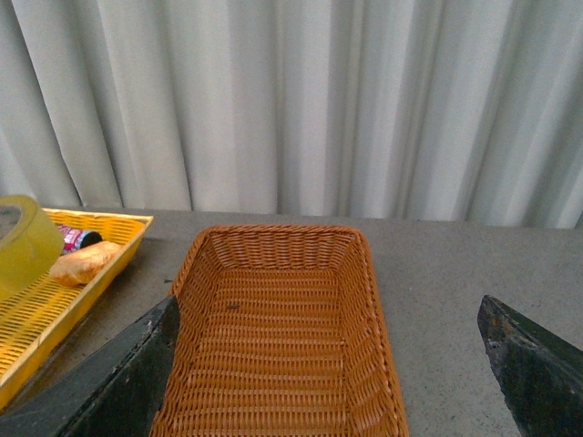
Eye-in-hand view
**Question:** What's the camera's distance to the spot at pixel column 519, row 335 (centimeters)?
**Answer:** Approximately 8.3 cm

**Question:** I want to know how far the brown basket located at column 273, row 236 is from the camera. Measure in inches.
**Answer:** Approximately 21.3 in

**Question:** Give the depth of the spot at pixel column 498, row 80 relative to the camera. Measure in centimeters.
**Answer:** Approximately 59.2 cm

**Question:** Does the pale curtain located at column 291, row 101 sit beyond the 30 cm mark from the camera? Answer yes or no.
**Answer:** Yes

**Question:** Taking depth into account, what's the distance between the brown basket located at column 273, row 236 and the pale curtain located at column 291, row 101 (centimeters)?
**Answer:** Approximately 24.9 cm

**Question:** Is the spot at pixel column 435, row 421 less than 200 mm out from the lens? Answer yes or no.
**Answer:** No

